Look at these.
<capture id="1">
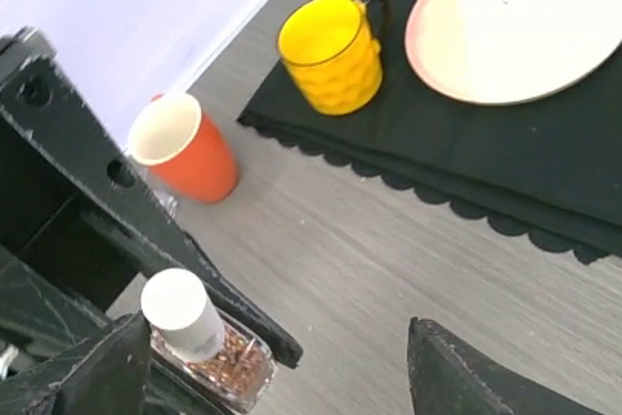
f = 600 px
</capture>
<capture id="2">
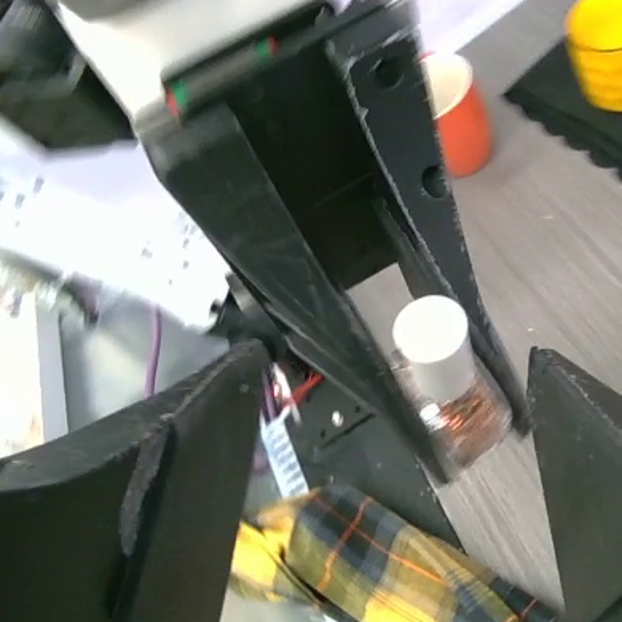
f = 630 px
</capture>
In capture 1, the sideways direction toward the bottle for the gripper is left.
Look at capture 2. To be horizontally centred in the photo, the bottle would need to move left.
